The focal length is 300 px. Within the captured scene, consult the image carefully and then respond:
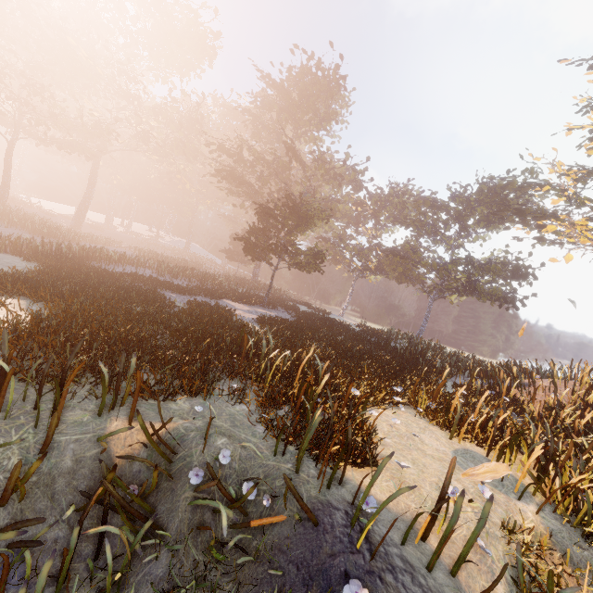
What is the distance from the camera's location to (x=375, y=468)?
5.32 meters

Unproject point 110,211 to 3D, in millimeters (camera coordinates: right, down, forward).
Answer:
(-41196, -18800, 65750)

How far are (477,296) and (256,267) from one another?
2548 centimetres

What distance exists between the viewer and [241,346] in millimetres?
9266

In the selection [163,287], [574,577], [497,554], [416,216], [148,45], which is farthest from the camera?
[148,45]

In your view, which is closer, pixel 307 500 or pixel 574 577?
pixel 307 500

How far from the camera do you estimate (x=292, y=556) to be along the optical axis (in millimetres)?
3689

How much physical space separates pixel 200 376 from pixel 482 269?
32.8 m

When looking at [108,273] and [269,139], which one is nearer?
[108,273]

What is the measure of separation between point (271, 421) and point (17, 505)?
3.49 meters

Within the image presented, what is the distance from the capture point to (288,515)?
4.01 meters

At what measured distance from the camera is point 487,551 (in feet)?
12.5

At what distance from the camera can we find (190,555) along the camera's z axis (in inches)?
147

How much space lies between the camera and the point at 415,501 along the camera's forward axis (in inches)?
186

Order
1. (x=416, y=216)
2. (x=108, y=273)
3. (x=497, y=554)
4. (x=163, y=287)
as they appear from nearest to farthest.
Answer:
(x=497, y=554) < (x=108, y=273) < (x=163, y=287) < (x=416, y=216)

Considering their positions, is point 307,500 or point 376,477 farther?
point 307,500

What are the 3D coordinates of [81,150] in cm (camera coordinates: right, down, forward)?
(-2756, -1867, 3794)

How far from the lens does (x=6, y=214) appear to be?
2931 cm

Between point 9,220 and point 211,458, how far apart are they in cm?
3656

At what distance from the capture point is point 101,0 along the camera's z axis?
117 feet

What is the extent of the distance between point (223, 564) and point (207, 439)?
5.08 ft

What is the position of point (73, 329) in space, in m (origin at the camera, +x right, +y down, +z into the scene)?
(-5.11, 0.75, 6.79)

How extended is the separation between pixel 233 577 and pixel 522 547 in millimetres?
4342
